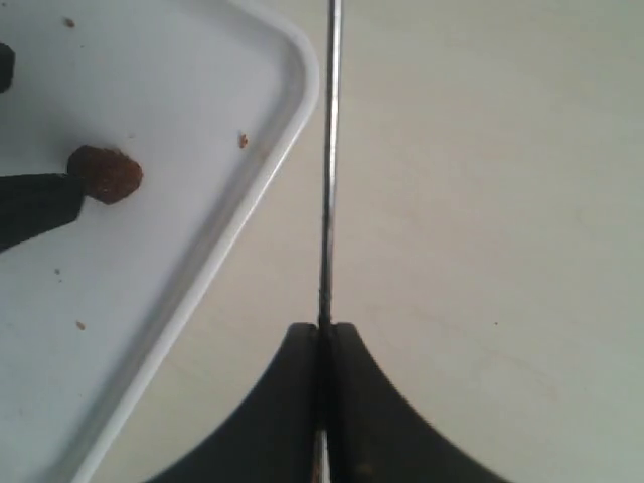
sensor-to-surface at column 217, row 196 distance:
23.0cm
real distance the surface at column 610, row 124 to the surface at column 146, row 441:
24.7cm
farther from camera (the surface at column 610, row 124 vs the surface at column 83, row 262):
The surface at column 83, row 262
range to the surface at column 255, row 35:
23.0cm
